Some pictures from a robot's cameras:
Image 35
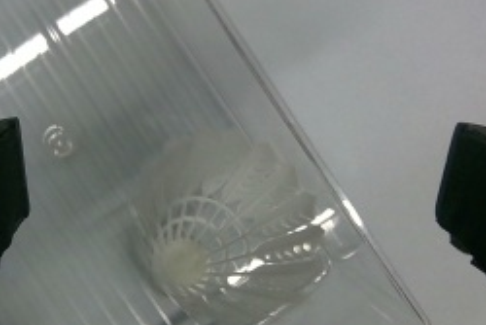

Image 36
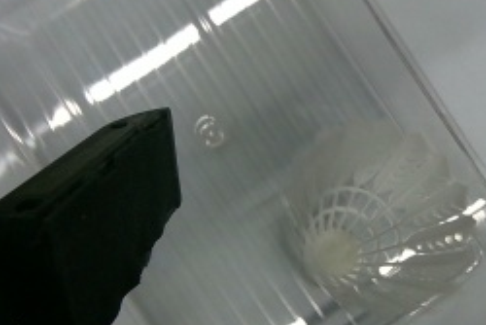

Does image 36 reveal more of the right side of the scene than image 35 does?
No.
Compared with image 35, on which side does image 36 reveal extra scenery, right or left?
Left.
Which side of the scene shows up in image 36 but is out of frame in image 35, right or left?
Left.
